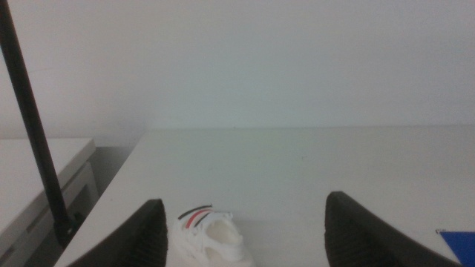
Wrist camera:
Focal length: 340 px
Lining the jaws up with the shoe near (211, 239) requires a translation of 28 millimetres to the left and 135 millimetres down.
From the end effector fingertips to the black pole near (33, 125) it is 413 millimetres.
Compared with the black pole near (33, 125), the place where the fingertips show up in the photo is lower.
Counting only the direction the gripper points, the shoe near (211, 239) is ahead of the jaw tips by 162 millimetres.
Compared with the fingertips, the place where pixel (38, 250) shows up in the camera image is lower.
